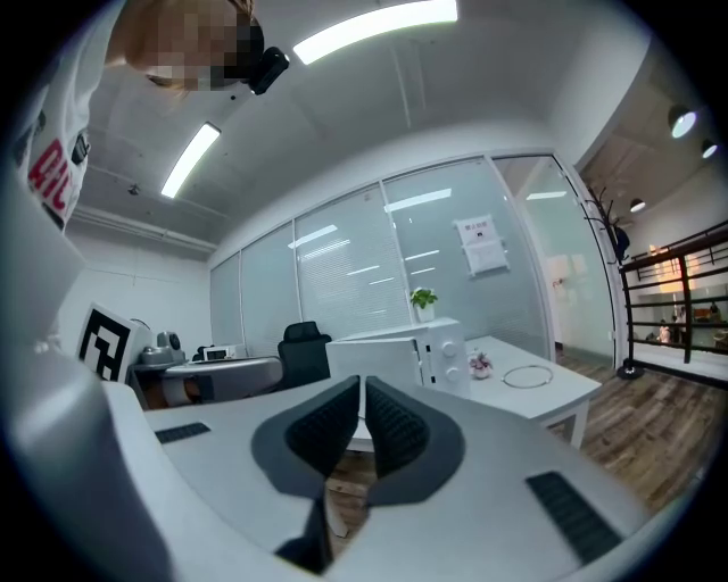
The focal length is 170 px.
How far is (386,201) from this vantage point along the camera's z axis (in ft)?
4.935

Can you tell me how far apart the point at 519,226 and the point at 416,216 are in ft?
2.952

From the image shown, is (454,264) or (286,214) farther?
(286,214)

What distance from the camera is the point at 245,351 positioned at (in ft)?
6.213

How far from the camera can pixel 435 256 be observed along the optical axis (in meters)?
1.329

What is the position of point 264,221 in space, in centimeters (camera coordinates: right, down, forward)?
(-140.9, -99.0, 204.7)

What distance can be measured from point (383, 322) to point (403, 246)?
0.670 m

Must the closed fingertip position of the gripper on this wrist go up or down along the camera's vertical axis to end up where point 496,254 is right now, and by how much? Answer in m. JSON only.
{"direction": "up", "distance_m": 0.366}

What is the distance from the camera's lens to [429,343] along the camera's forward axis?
19.80 inches

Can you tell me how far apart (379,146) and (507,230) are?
1.616 metres

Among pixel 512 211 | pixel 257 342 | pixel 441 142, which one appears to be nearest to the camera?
pixel 512 211

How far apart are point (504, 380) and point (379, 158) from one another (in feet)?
6.963

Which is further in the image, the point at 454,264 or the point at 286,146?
the point at 286,146

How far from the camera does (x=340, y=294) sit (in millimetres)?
1568

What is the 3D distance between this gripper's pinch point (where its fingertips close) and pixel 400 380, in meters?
0.319

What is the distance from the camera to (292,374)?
1411mm

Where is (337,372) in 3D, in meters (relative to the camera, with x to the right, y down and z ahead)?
(-0.099, 0.265, 0.536)

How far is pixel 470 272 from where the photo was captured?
1.229 m

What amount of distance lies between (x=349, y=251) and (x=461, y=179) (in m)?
1.262

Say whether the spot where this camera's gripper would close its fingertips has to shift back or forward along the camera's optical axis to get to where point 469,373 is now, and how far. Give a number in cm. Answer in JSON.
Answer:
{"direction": "forward", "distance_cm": 31.9}

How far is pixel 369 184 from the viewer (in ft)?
5.135

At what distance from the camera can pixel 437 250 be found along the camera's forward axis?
132.6 centimetres

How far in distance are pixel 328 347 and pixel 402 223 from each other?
1.271 meters

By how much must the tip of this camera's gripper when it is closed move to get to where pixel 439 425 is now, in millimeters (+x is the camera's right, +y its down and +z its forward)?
(34, -3, -54)

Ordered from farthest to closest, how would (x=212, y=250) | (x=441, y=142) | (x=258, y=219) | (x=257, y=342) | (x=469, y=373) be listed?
(x=212, y=250) → (x=258, y=219) → (x=257, y=342) → (x=441, y=142) → (x=469, y=373)

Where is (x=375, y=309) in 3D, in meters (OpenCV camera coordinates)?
(0.076, 0.143, 1.447)
